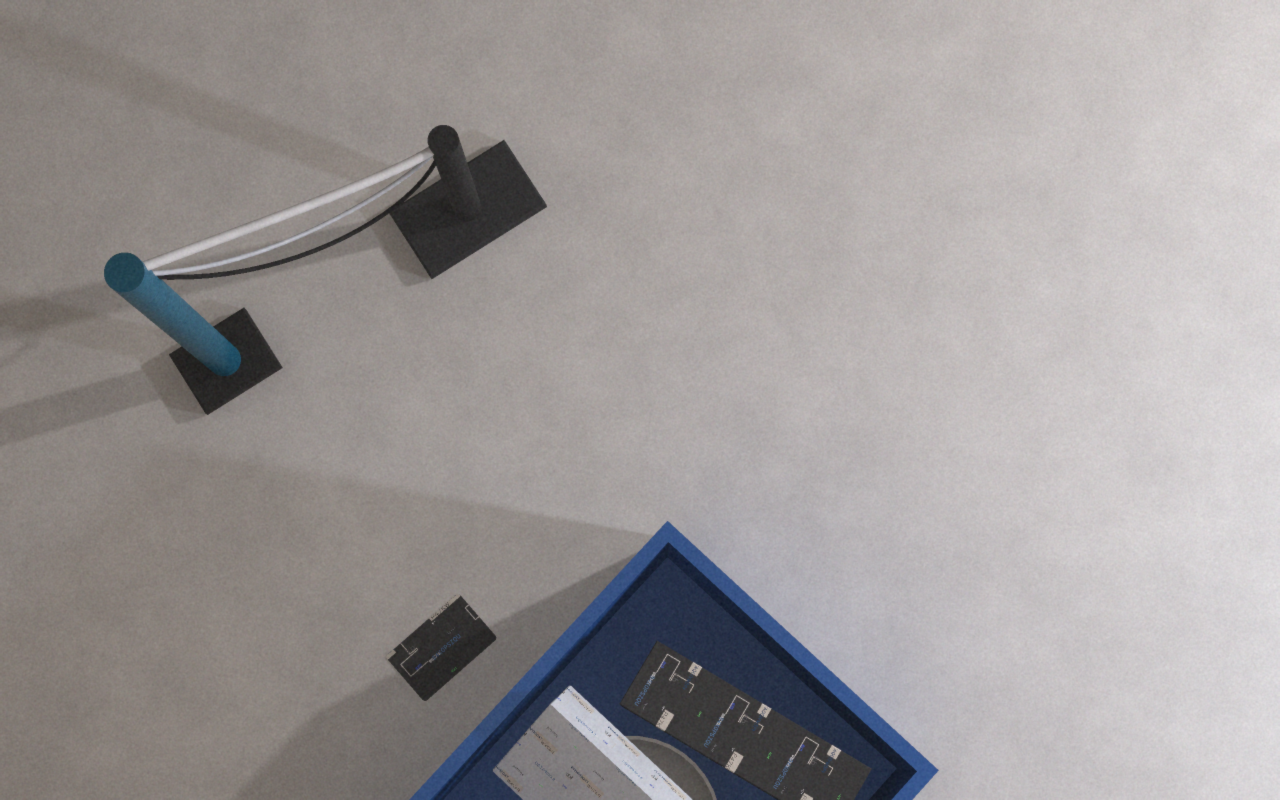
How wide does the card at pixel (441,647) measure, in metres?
0.05
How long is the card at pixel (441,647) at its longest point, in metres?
0.08
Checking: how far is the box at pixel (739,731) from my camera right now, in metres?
1.95
